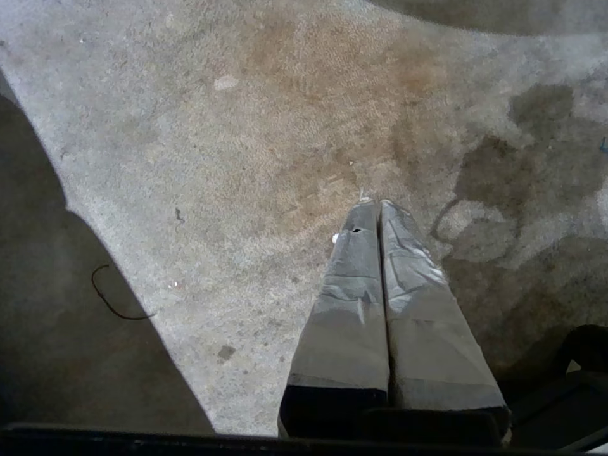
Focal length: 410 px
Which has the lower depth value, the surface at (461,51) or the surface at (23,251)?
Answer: Looks like the surface at (461,51).
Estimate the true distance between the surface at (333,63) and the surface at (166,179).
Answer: Somewhere around 245 mm.
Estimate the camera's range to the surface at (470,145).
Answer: Somewhere near 477 mm.
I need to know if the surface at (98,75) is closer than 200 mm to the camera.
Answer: No
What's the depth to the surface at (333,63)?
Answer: 478 mm.
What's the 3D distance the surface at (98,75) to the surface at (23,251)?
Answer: roughly 244 mm
